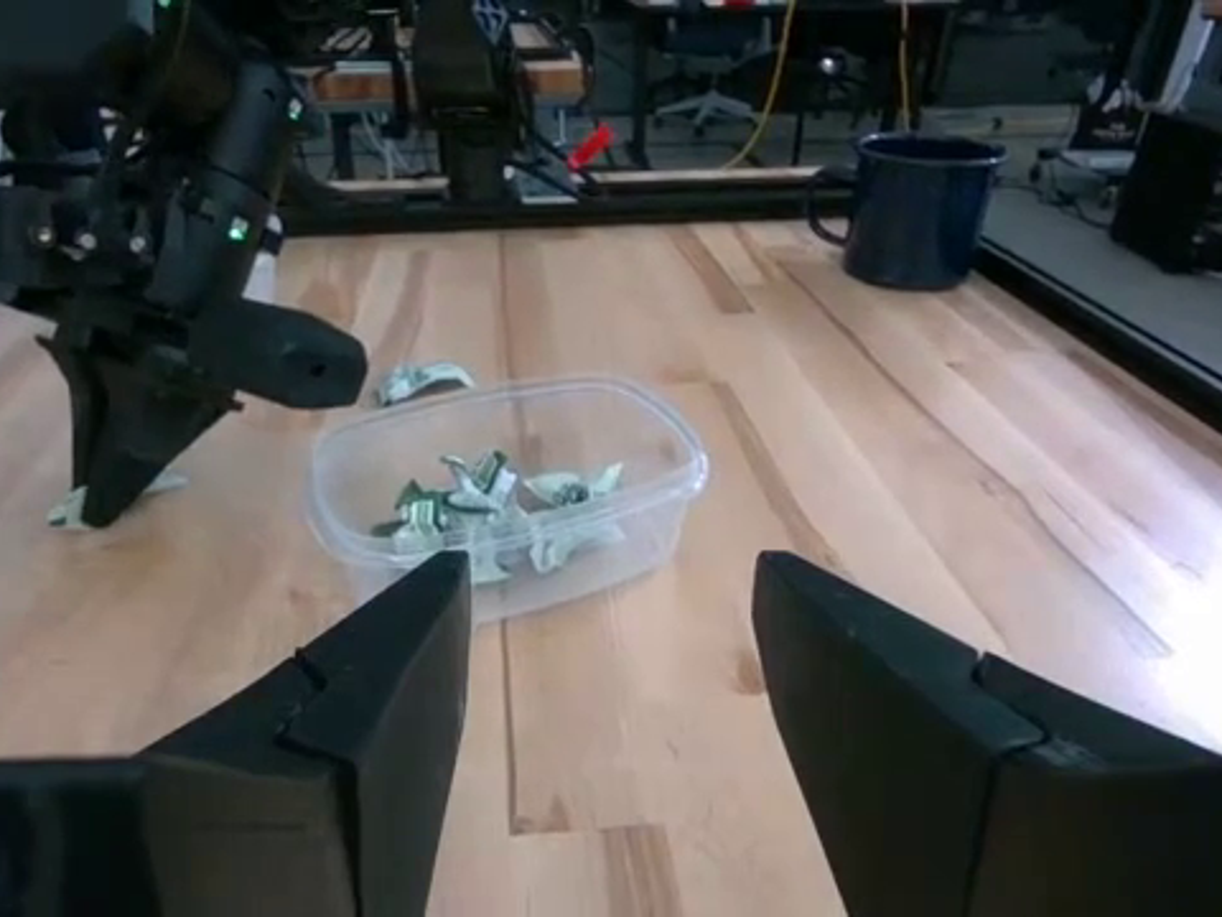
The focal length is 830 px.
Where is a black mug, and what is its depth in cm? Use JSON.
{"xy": [922, 187], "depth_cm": 54.5}
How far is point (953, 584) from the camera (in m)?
0.317
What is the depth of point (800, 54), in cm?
344.6
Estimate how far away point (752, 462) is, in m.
0.393
